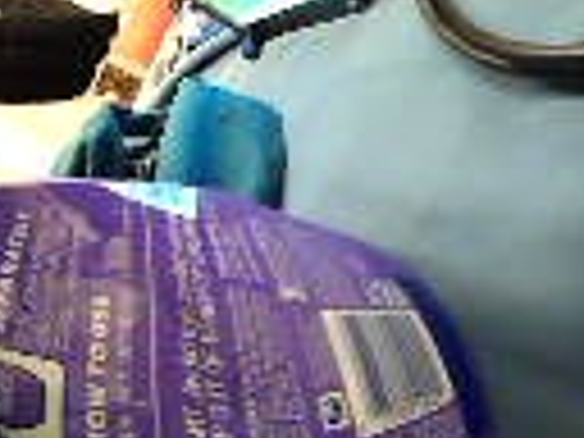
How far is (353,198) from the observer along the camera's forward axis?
13.8 cm

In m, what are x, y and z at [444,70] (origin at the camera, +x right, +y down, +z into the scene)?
(0.056, -0.053, 0.110)

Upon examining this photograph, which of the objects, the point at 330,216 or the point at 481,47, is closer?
the point at 481,47

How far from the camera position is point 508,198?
8.9 centimetres

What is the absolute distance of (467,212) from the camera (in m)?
0.099

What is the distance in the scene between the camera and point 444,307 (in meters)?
0.100

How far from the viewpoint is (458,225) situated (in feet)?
0.330

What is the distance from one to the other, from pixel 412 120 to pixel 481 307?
69mm

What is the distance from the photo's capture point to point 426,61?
11.7cm

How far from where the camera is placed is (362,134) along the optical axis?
0.139 metres

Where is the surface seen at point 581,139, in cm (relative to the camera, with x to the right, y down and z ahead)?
(7.8, -1.7, 7.2)

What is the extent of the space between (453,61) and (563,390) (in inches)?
4.40

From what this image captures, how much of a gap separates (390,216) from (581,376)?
79mm

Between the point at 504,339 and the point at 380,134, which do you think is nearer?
the point at 504,339

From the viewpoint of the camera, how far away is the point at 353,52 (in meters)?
0.153

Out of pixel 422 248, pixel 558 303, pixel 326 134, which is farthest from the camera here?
pixel 326 134

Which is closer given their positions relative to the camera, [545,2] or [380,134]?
[545,2]

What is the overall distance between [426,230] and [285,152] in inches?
3.65

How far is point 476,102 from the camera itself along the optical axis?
0.324 feet

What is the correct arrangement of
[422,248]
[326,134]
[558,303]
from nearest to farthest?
[558,303], [422,248], [326,134]

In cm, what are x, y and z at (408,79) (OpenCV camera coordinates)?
(4.6, -5.4, 12.3)

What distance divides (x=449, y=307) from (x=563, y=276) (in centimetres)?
3.5

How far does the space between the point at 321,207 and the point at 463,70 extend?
8.1cm
